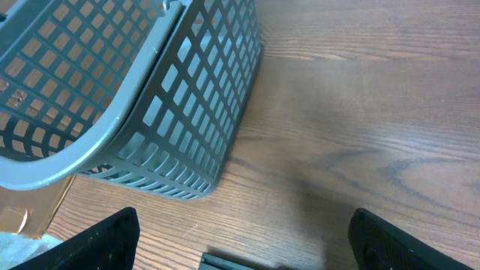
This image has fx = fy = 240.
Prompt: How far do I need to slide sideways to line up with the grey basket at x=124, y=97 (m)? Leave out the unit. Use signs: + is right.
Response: -0.078

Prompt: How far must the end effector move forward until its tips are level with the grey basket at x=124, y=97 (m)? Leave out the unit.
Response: 0.087

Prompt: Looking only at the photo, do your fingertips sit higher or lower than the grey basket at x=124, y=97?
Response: lower

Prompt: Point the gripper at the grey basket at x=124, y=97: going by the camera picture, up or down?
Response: up

